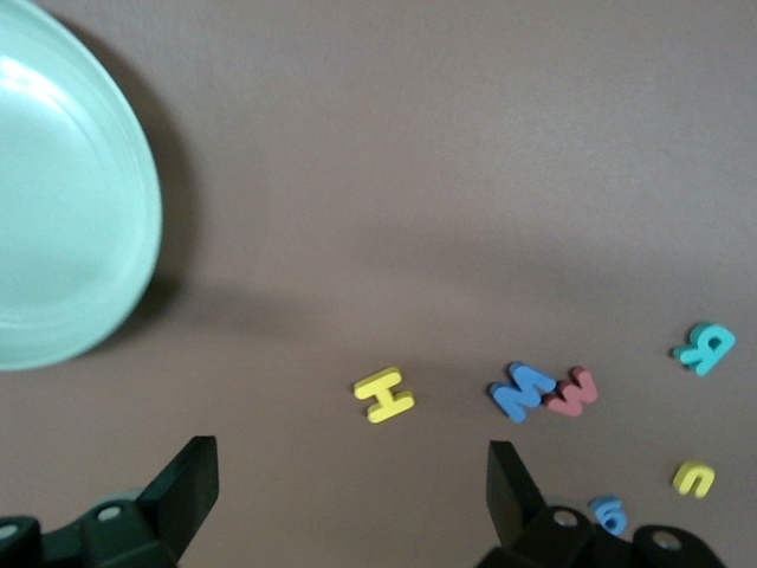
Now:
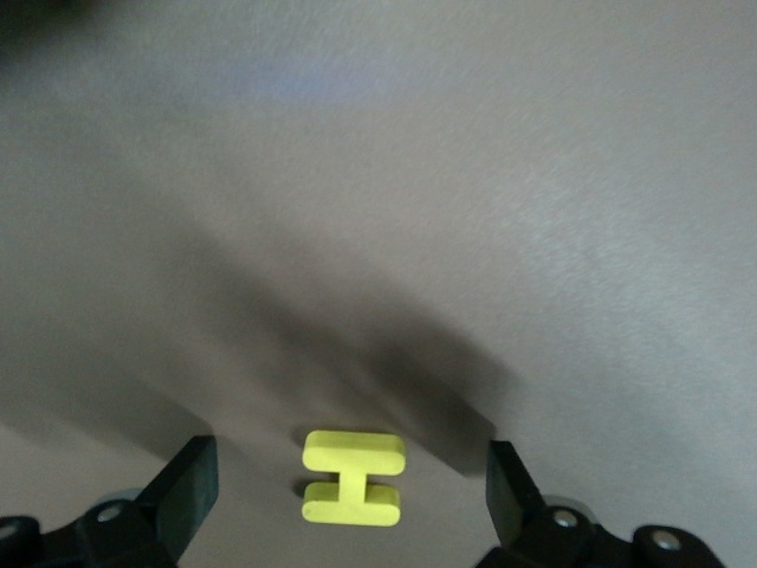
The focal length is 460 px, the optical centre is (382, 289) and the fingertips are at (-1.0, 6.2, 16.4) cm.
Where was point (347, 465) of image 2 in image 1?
[376, 389]
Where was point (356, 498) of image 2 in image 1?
[388, 401]
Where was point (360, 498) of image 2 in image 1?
[390, 401]
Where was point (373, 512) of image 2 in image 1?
[399, 404]
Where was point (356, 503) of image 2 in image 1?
[389, 403]
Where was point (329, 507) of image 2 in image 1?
[379, 412]
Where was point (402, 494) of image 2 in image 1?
[411, 390]
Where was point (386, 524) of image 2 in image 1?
[409, 406]
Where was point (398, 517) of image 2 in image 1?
[413, 401]
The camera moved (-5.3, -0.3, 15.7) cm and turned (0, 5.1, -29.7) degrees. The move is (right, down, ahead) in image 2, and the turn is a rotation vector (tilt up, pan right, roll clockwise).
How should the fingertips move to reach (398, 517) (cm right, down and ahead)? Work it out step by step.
In image 1: (413, 401)
Lens distortion: small
Without the rotation = (413, 401) rotated by (0, -5.1, 29.7) degrees = (314, 392)
Shift in y = 392 - 517 = -125 px
Pixels from centre = 392 - 289 = 103 px
Depth = (focal length * move down - pixels from centre * move ahead) / shift = (460 * (-0.3) - 103 * 15.7) / (-125) = (-138 - 1617.1) / (-125) = -1755.1 / (-125) = 14.0 cm
Right of the camera = (x - centre x) * depth / focal length = (398 - 382) * 14.0 / 460 = 0.5 cm
Down from the camera = (y - centre y) * depth / focal length = (517 - 289) * 14.0 / 460 = 6.9 cm
From the fingertips = (right, down, depth) - fingertips = (0.5, 6.9, 14.0) - (-1.0, 6.2, 16.4) = (1.5, 0.7, -2.4) cm
Between the fingers? yes
